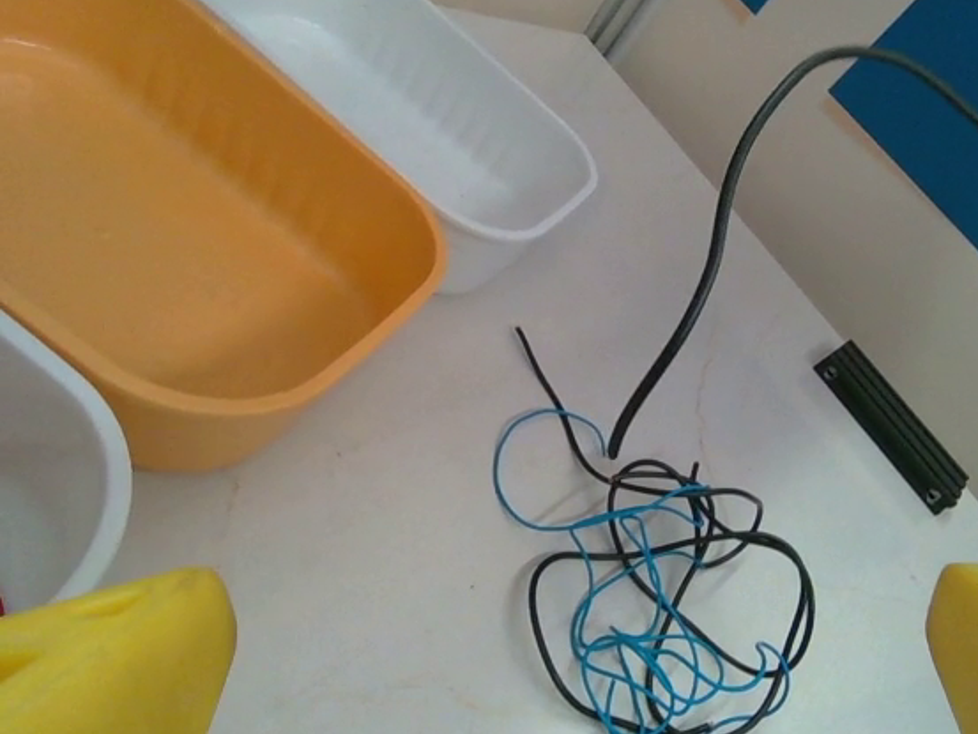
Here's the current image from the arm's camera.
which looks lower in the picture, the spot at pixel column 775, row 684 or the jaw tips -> In the picture, the spot at pixel column 775, row 684 appears lower than the jaw tips.
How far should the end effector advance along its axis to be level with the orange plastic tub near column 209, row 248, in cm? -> About 22.9cm, forward only.
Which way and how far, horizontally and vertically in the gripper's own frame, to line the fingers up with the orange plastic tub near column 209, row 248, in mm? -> You'd move 165mm to the left and 24mm down.
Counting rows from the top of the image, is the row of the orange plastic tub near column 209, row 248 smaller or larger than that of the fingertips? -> The row number is smaller for the orange plastic tub near column 209, row 248.
